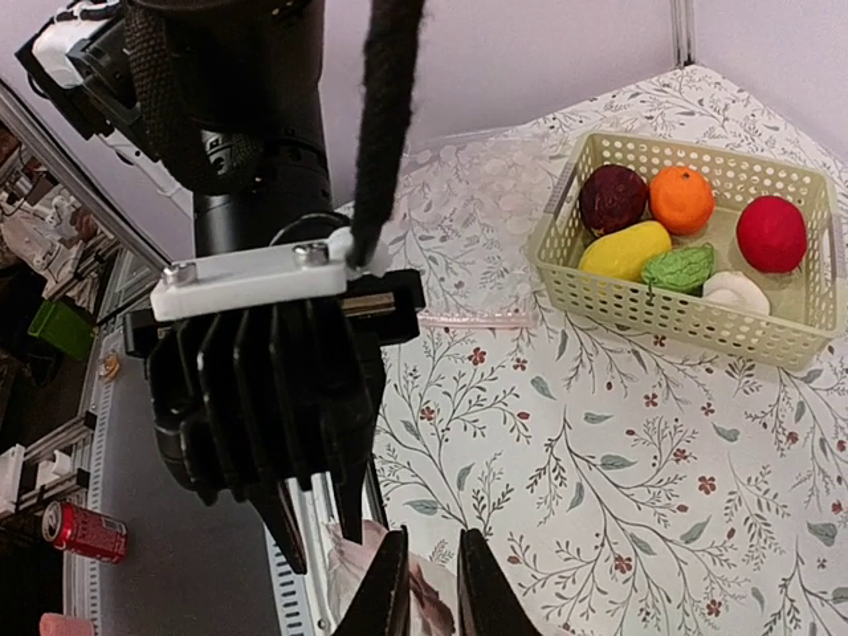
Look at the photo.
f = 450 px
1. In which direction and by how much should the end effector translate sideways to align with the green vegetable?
8.7 inches right.
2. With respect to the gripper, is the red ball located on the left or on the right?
Right.
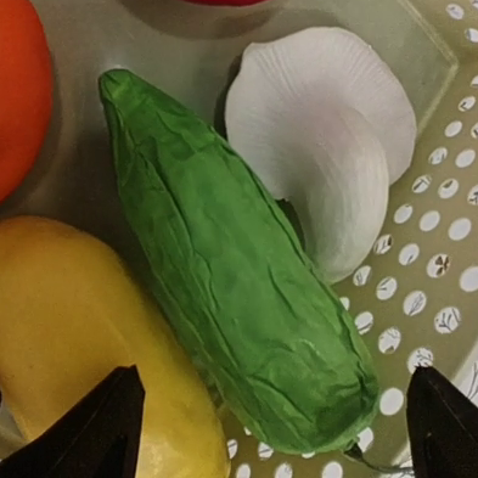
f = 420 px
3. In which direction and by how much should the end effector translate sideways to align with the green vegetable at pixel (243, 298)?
0.3 inches left.
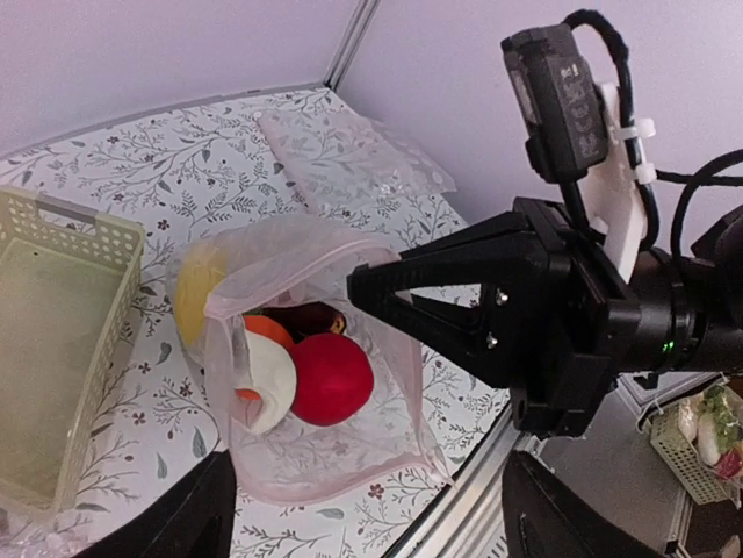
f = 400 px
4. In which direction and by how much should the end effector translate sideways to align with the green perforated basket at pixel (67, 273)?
13.7 inches left.
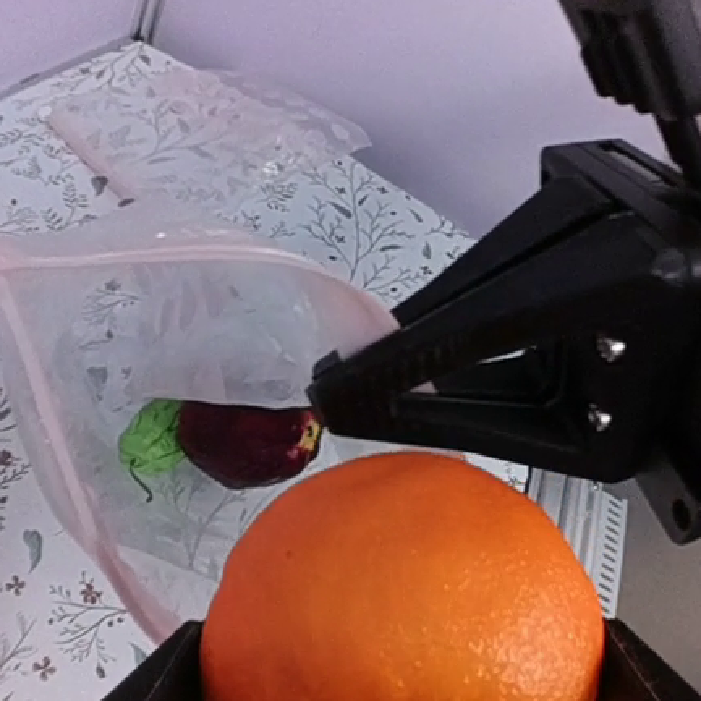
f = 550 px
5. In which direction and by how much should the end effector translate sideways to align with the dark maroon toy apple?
3.4 inches left.
